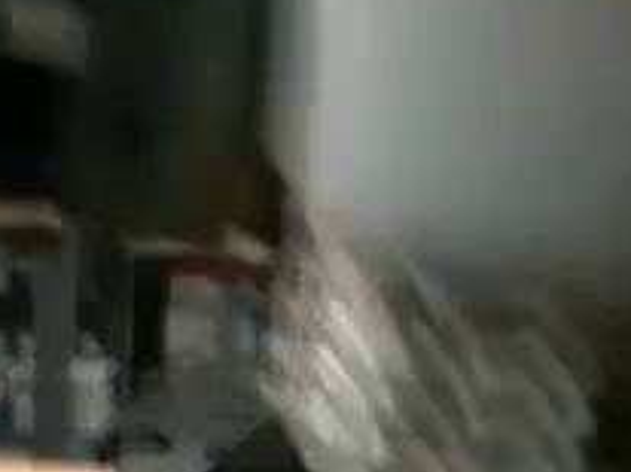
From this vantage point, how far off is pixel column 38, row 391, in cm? 219.3 centimeters
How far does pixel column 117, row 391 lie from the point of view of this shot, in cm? 236.5 centimeters
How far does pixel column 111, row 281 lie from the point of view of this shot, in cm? 235.4 centimeters
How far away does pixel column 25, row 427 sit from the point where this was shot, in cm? 226.5 centimeters
